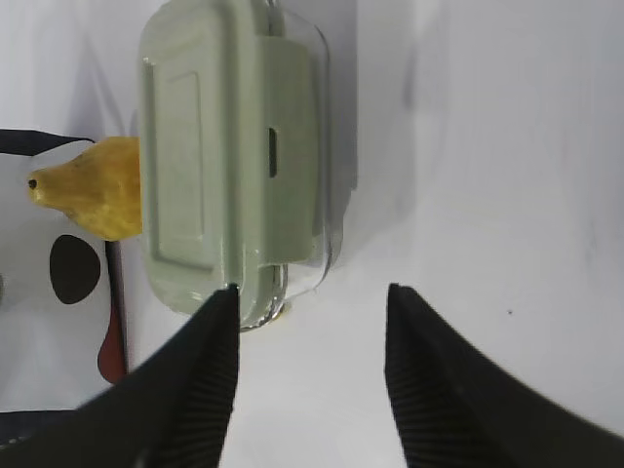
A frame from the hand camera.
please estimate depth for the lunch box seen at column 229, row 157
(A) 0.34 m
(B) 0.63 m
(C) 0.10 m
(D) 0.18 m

D

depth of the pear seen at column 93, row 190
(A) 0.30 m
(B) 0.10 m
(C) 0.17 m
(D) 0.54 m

A

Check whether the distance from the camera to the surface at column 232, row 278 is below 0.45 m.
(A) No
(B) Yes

B

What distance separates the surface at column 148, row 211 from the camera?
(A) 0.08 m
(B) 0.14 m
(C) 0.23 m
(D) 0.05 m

C

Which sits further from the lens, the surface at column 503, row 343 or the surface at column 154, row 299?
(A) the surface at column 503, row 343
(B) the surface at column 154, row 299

B

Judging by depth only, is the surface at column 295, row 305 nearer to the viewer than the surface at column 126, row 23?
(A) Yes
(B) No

A

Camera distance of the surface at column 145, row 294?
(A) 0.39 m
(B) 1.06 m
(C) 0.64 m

A

